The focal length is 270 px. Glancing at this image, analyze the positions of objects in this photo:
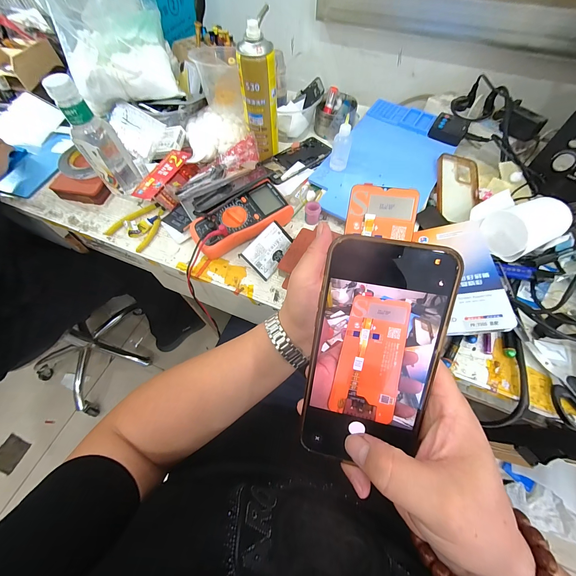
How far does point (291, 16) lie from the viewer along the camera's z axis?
2.355ft

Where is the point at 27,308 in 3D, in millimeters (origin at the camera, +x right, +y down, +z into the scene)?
(-591, 46, 604)

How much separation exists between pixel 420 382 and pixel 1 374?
97.3 cm

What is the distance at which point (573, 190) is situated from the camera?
0.502m

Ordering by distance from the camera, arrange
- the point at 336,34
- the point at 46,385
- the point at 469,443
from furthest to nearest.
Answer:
the point at 46,385 > the point at 336,34 > the point at 469,443

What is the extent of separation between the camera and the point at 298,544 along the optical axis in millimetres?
228

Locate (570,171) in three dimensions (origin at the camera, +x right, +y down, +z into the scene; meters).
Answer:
(0.517, -0.214, 0.488)

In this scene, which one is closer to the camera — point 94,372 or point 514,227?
point 514,227

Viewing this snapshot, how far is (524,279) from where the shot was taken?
0.435 meters

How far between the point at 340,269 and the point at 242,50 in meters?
0.478

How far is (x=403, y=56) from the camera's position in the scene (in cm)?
68.9

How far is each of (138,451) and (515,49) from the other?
99.0cm

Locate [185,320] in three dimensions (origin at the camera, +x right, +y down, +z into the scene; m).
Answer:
(-0.447, 0.140, 1.159)

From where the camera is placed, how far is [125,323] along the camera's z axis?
4.092ft

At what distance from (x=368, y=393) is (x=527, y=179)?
24.22 inches

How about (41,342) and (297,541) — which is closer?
(297,541)

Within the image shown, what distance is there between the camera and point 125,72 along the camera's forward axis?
1.806 feet

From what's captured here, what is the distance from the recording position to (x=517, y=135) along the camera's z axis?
560 millimetres

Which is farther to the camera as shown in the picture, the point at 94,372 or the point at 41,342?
the point at 94,372

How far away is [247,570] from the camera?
0.644 ft

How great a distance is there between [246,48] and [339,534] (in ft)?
2.163

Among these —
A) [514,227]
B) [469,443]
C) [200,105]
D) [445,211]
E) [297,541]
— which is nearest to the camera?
[469,443]

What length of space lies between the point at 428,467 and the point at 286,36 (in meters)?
1.012
